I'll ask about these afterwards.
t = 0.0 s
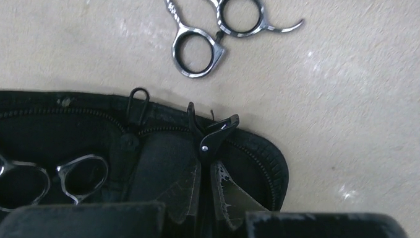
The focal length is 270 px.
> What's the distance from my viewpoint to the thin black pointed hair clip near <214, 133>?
about 0.135 meters
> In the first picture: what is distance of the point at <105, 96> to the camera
about 0.154 meters
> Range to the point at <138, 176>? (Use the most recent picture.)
about 0.157 meters
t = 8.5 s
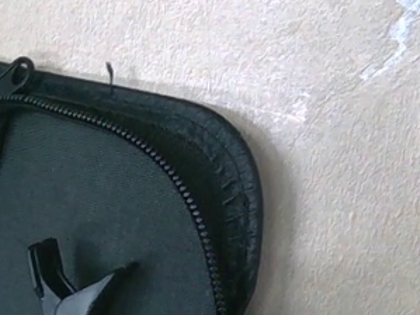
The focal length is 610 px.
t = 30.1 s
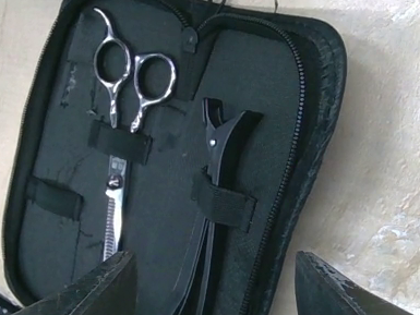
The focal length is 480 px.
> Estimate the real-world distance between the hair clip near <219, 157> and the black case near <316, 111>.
about 0.048 meters
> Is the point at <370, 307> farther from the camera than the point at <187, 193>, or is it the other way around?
the point at <187, 193>
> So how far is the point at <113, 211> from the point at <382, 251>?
about 0.151 meters
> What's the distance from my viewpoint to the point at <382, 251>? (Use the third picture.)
about 0.200 meters
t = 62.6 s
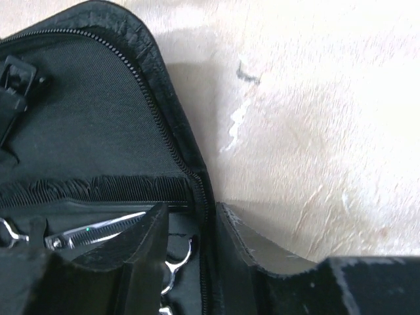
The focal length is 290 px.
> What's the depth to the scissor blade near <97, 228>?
about 0.170 meters
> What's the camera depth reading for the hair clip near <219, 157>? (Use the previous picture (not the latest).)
about 0.213 meters
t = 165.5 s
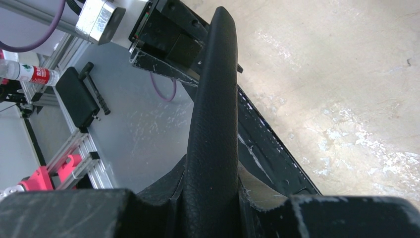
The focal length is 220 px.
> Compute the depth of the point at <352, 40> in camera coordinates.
about 0.402 meters
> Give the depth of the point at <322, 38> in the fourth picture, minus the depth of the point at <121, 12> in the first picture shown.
-0.027 meters
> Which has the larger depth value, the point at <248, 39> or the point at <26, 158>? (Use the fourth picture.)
the point at <26, 158>
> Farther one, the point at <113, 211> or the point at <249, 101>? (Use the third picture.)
the point at <113, 211>
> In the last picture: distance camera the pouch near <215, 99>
about 0.111 meters
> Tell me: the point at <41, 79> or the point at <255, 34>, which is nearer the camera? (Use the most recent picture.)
the point at <255, 34>
